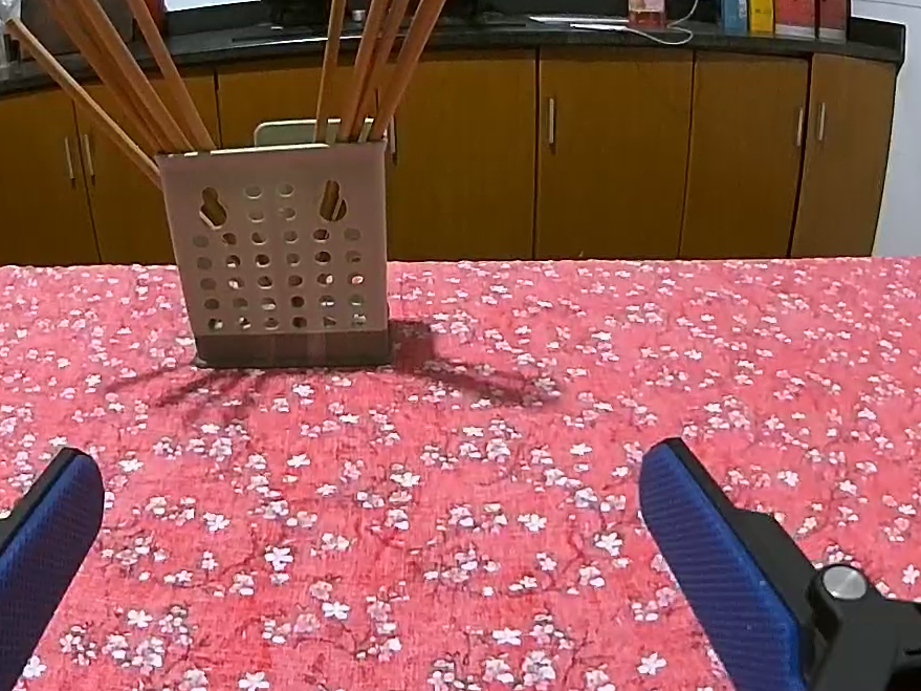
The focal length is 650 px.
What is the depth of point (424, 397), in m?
0.37
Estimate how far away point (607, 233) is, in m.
1.60
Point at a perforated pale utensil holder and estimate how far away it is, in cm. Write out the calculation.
Pixel: (278, 257)
Edges: (176, 258), (386, 253)
Span in the image = √((386 - 176)² + (258 - 253)²) = 210 px
Actual span ≈ 12.7 cm
Distance = focal length × actual span / span in the image = 650 × 12.7 / 210 = 39.3 cm
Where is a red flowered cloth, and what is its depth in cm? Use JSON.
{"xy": [376, 664], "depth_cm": 20.8}
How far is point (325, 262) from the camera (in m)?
0.38
